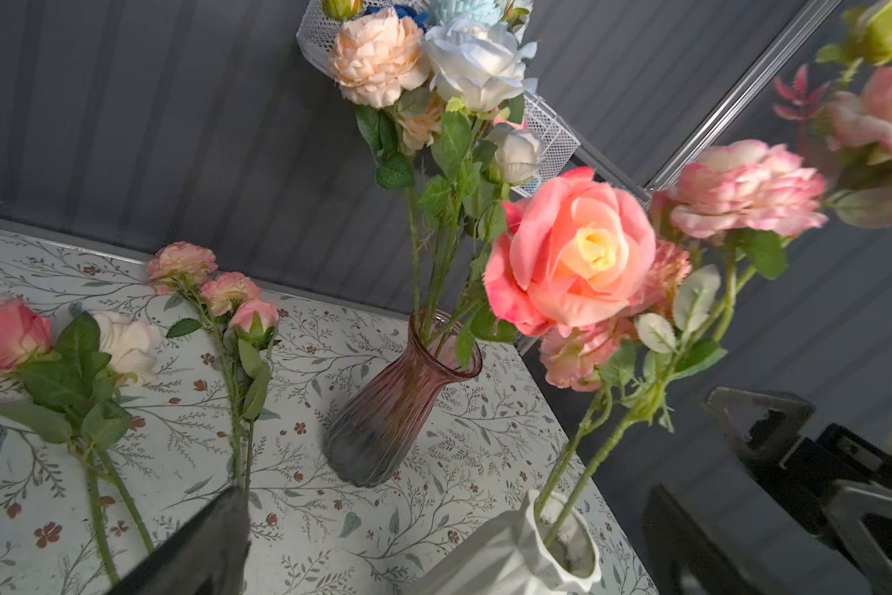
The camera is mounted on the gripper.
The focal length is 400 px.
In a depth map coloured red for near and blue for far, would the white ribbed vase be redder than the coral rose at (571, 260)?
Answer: No
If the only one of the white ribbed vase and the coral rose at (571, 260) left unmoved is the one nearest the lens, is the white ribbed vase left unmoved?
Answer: No
